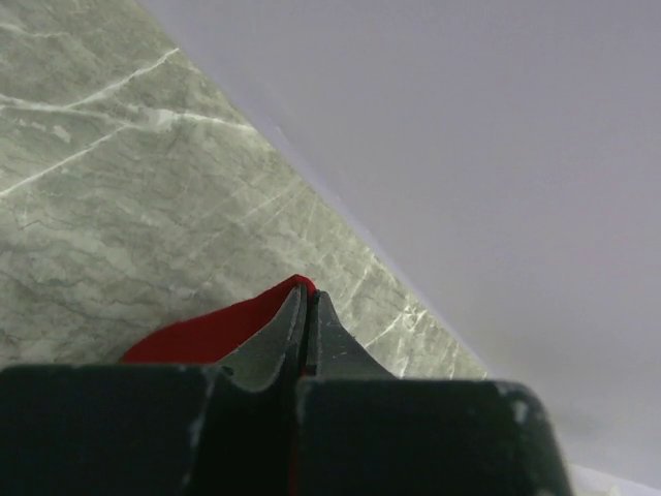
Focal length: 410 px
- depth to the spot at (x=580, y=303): 33 centimeters
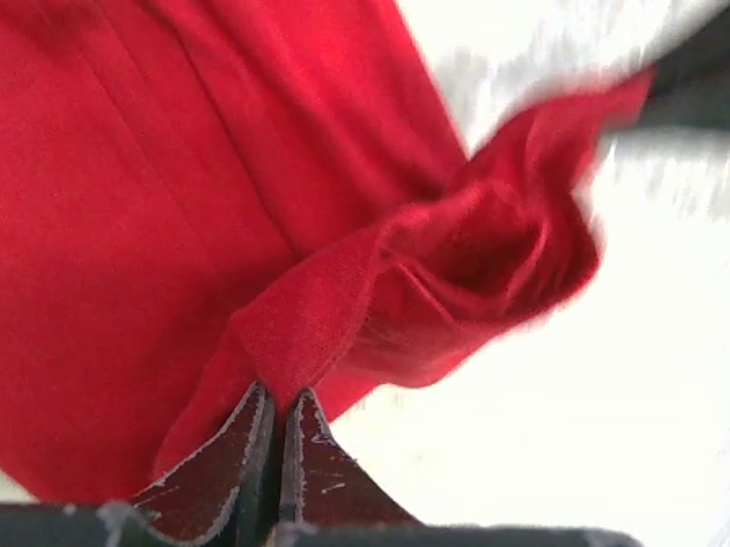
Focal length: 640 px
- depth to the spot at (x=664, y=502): 46 centimeters
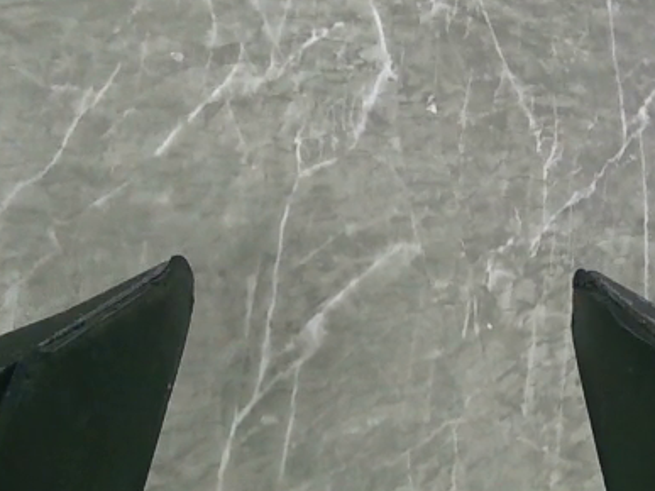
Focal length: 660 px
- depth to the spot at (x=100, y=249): 35 centimeters
